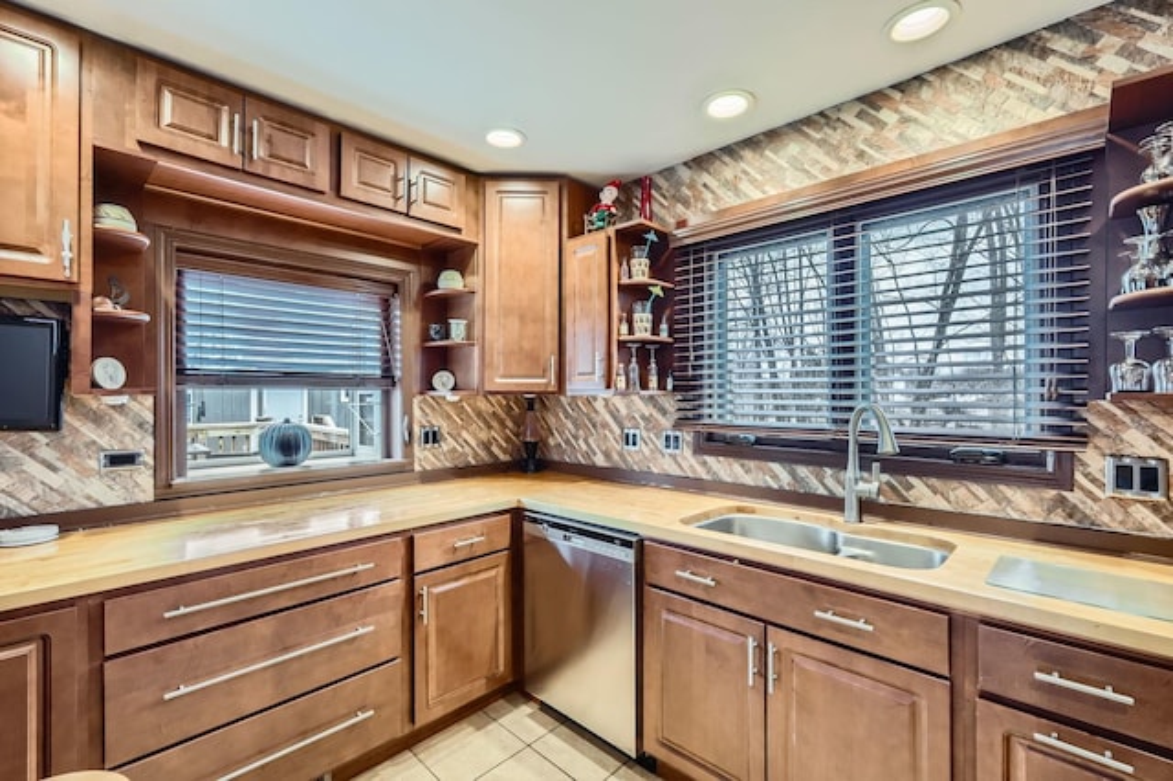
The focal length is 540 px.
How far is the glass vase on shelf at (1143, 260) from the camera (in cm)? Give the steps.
Opposite edges: (1143, 235), (1143, 290)
Actual span ≈ 14.6 cm
Span in the image = 290 − 235 = 55 px
Depth = focal length × actual span ÷ span in the image = 540 × 14.6 ÷ 55 = 143.3 cm
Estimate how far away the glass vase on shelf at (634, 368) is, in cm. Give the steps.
Opposite edges: (631, 344), (634, 392)
Actual span ≈ 22.6 cm
Span in the image = √((634 − 631)² + (392 − 344)²) = 48 px
Depth = focal length × actual span ÷ span in the image = 540 × 22.6 ÷ 48 = 254.2 cm
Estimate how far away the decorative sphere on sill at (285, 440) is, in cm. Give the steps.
Opposite edges: (258, 443), (312, 443)
Actual span ≈ 24.3 cm
Span in the image = 312 − 258 = 54 px
Depth = focal length × actual span ÷ span in the image = 540 × 24.3 ÷ 54 = 243.0 cm
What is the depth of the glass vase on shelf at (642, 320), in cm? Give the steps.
Opposite edges: (642, 300), (642, 336)
Actual span ≈ 17.1 cm
Span in the image = 336 − 300 = 36 px
Depth = focal length × actual span ÷ span in the image = 540 × 17.1 ÷ 36 = 256.5 cm
